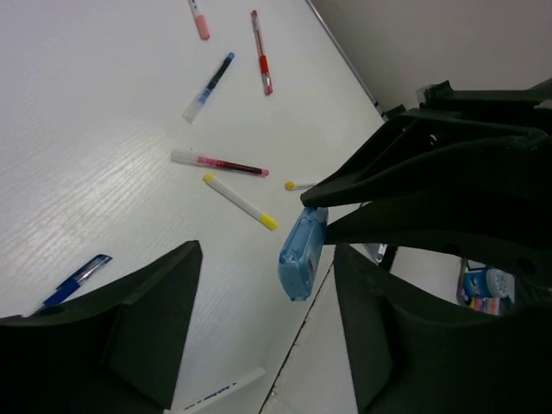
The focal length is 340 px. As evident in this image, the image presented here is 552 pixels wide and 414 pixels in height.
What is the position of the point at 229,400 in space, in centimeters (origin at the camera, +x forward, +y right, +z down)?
(37.5, -5.5, 21.6)

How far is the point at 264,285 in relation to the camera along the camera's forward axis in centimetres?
44.3

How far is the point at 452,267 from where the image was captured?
2.633ft

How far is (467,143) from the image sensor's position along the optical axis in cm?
13.2

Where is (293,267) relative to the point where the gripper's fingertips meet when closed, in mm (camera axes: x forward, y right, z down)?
(2, 13, 8)

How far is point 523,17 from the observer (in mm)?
608

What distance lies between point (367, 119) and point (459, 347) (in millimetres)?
715

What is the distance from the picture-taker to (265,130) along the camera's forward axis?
511 millimetres

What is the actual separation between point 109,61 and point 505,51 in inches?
27.72

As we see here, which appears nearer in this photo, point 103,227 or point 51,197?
point 51,197

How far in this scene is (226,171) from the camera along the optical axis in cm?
44.6

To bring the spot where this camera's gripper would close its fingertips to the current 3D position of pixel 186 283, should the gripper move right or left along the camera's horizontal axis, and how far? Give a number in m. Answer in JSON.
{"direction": "left", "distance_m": 0.028}

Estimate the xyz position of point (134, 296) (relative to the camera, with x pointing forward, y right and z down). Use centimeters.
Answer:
(8.7, -3.7, 2.3)

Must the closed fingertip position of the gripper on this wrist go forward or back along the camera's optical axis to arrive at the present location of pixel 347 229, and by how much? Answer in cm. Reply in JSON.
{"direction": "forward", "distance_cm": 5.3}

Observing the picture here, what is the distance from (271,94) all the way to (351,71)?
271mm

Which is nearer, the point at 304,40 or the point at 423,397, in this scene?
the point at 423,397

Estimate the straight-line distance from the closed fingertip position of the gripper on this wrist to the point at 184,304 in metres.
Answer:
0.04

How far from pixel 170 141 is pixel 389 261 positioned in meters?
0.45

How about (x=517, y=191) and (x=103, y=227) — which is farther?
(x=103, y=227)

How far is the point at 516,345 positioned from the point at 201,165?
41.0 cm

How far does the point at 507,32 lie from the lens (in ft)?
2.07

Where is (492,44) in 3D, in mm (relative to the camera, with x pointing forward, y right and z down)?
(655, 417, -319)

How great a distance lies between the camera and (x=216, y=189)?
0.43 m

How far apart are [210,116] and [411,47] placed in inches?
20.42

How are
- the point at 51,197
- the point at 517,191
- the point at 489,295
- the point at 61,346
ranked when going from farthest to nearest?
the point at 489,295 > the point at 51,197 > the point at 517,191 > the point at 61,346

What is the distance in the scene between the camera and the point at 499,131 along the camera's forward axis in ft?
0.41

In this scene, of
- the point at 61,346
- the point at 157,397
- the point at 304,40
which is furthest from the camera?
the point at 304,40
